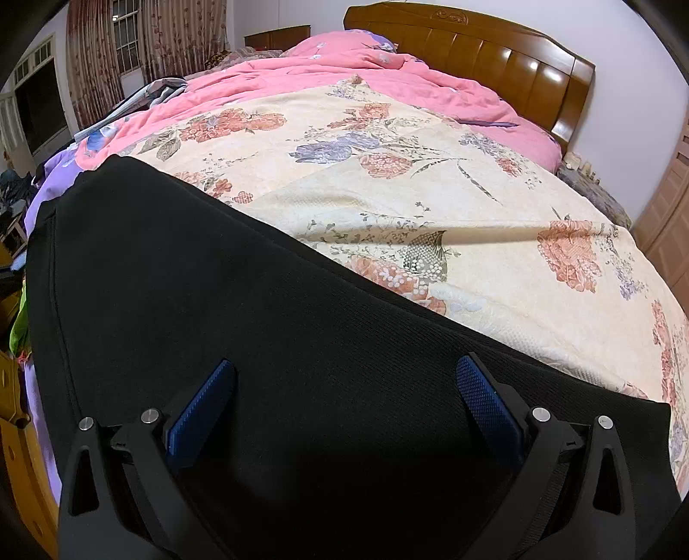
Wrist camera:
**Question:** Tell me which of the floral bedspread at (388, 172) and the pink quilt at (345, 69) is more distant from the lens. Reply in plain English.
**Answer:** I'd go with the pink quilt.

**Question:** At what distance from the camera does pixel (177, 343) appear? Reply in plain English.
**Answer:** I'd estimate 10.9 centimetres.

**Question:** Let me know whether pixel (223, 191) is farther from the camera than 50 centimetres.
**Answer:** nope

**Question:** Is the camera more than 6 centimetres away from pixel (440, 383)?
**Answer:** yep

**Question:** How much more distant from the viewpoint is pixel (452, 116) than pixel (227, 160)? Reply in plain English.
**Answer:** Depth difference is 38.8 centimetres.

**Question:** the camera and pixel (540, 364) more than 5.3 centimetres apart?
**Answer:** yep

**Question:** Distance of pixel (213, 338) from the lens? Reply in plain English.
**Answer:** 11.2 centimetres, roughly.

